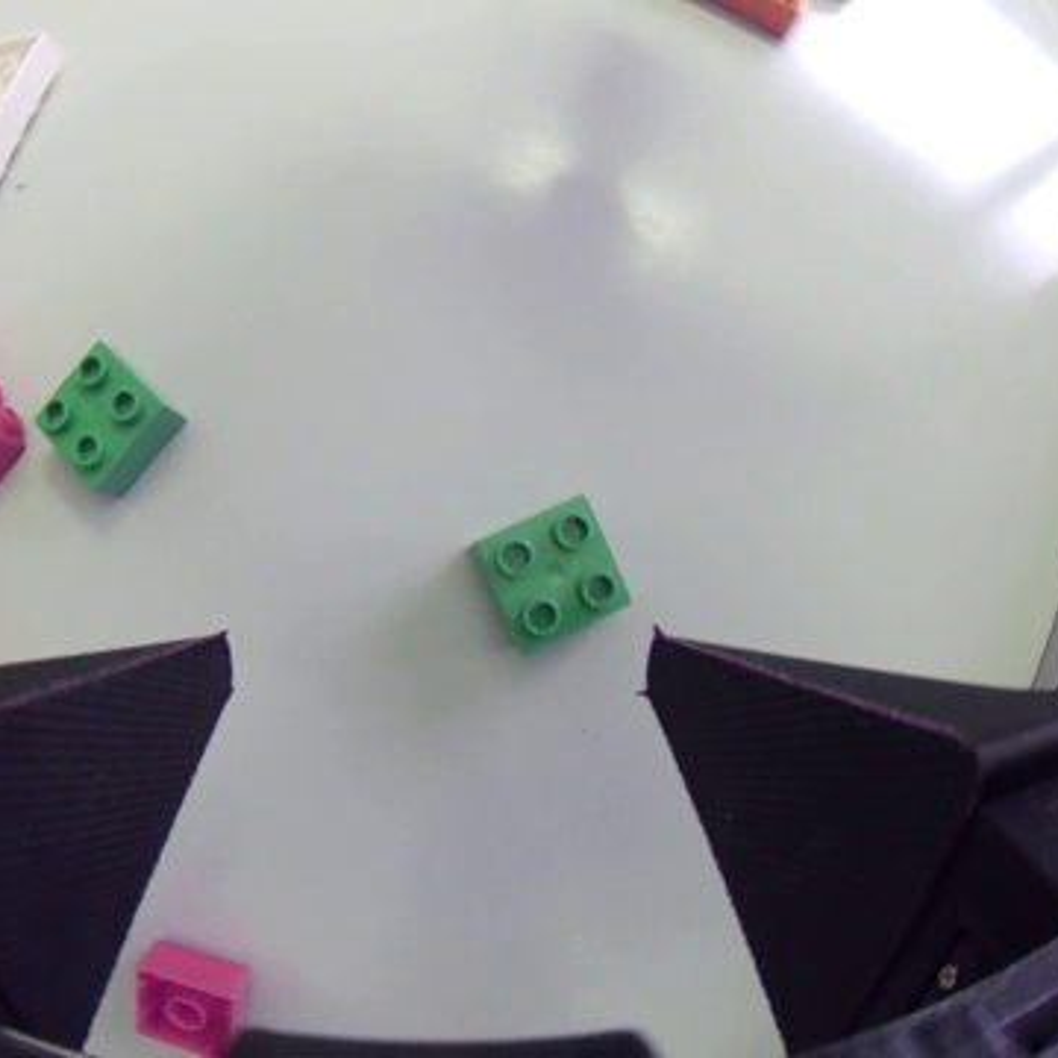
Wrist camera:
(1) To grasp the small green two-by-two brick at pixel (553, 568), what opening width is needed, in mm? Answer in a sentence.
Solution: In reality, the small green two-by-two brick at pixel (553, 568) is 31 millimeters wide.
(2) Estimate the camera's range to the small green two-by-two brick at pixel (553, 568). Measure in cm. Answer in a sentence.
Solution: The small green two-by-two brick at pixel (553, 568) sits 16.3 centimeters from the camera.
